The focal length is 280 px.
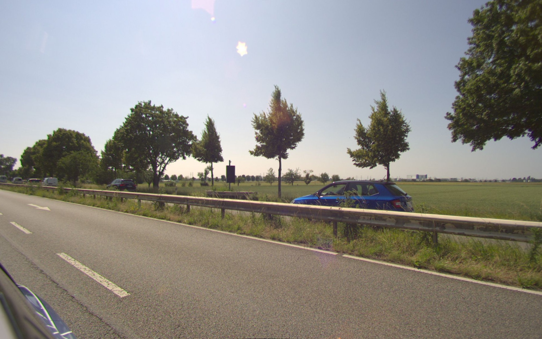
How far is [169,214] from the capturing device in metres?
10.2

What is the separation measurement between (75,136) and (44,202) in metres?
65.1

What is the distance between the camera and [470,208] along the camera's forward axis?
6.74 metres

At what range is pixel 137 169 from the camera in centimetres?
4825

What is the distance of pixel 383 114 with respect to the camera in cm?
2058

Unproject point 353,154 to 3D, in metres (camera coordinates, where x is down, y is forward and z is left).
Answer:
(-0.96, 20.47, -6.29)

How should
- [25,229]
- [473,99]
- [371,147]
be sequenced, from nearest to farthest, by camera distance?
[25,229] → [473,99] → [371,147]

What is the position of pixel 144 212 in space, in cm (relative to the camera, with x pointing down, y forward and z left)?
(162, 1071, 464)

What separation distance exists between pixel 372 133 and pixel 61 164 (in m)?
64.3

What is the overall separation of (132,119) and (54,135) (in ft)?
158

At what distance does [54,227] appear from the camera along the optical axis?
8.34 meters

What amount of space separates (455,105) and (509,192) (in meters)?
55.4

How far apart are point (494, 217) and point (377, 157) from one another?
1648cm

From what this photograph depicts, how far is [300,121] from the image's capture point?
86.0 ft

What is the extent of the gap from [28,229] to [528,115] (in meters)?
23.3

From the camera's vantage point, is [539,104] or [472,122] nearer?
[539,104]

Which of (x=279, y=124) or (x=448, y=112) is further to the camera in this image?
(x=279, y=124)

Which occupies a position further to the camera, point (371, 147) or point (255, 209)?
point (371, 147)

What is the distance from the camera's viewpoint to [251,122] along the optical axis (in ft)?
87.9

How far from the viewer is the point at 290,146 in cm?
2759

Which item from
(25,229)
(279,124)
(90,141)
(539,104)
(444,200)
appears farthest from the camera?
(90,141)

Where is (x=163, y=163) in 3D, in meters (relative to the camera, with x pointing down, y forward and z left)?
(-0.66, 40.07, 14.75)

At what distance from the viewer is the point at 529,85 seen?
12393 millimetres
